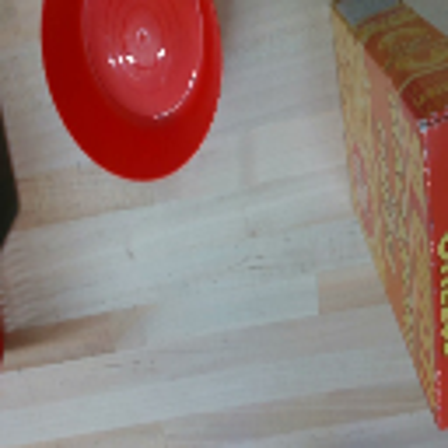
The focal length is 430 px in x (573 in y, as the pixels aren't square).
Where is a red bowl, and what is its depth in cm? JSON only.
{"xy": [134, 85], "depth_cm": 32.7}
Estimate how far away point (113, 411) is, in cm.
44.8
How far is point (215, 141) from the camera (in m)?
0.35
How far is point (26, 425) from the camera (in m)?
0.45
